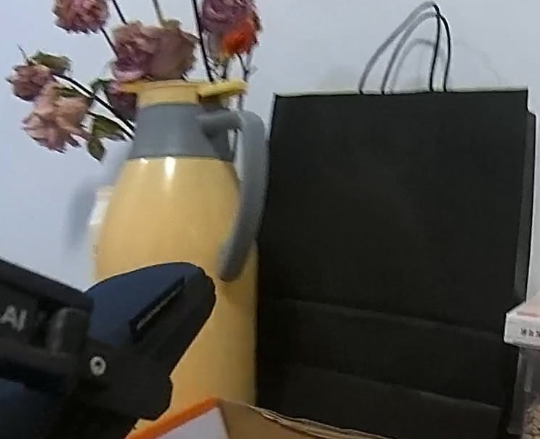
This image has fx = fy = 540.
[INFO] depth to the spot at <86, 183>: 85 centimeters
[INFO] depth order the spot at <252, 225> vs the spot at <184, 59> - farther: the spot at <184, 59>
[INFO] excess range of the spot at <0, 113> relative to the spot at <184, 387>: 60 centimeters
